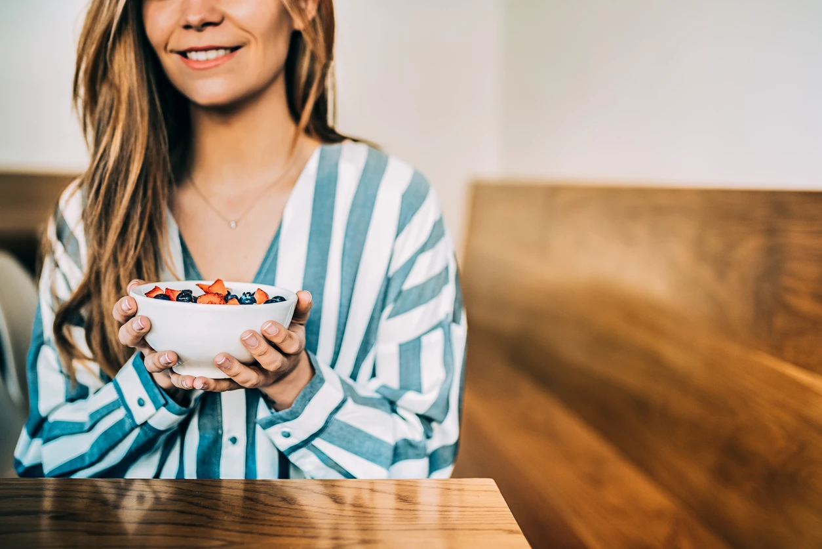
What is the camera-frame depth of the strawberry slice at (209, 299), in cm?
55.1
